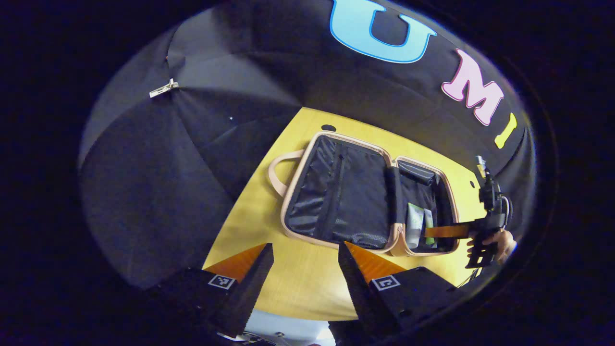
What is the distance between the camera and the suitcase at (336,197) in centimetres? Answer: Maybe 31.8 cm.
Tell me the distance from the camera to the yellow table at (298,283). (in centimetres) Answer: I'd estimate 23.1 cm.
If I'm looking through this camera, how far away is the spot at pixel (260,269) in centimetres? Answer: Estimated at 9.4 cm.
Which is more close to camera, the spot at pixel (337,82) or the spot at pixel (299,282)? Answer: Closer: the spot at pixel (299,282)
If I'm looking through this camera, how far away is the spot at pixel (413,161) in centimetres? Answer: Close to 38.4 cm.
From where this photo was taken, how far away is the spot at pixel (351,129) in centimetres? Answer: 55.6 cm from the camera.
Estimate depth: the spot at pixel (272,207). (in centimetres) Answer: Close to 32.5 cm.
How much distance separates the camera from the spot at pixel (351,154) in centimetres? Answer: 38.4 cm or so.
